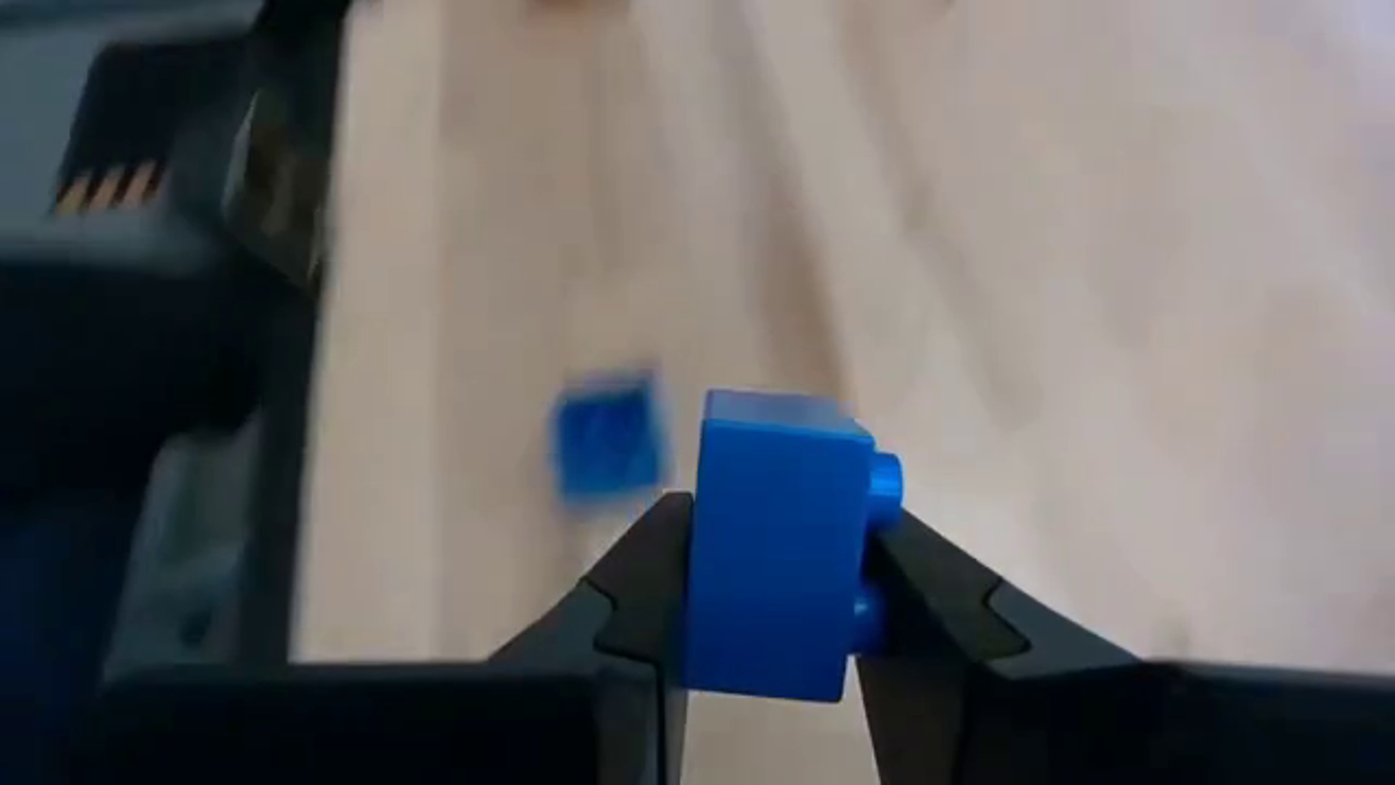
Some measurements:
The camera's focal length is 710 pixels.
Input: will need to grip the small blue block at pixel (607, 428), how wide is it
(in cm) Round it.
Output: The breadth of the small blue block at pixel (607, 428) is about 3 centimetres.
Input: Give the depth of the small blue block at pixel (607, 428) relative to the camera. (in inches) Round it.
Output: The depth of the small blue block at pixel (607, 428) is 9 inches.
